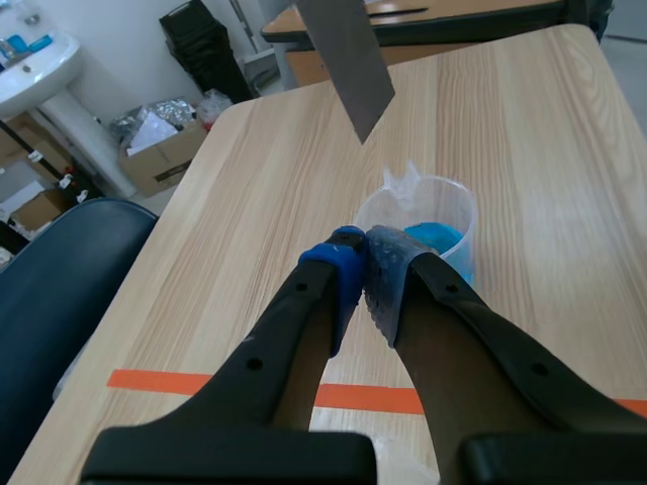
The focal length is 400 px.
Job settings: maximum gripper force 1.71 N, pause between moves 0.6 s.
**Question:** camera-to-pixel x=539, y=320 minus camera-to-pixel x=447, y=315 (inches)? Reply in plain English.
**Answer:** With pixel x=447, y=315 set to zero depth, pixel x=539, y=320 sits at 9.2 in.

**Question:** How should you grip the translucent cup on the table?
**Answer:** Gently, keeping it upright.

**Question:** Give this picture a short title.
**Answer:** Gripper Over a Wooden Table

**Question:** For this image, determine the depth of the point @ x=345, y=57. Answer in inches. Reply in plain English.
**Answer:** Measured from the camera, the point @ x=345, y=57 is 7.7 in away.

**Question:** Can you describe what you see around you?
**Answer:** My gripper, with its tips together, is above a light wood-grain table with an orange strip across it. Just beyond the tips is a translucent plastic cup with something bright blue inside, and a flat grey piece hangs in from the top of the view. In the background are a dark chair, a white sink, and some cardboard boxes on the floor.

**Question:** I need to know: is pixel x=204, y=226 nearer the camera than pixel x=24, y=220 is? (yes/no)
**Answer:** yes

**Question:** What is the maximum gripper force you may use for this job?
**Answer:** The maximum gripper force is 1.71 N.

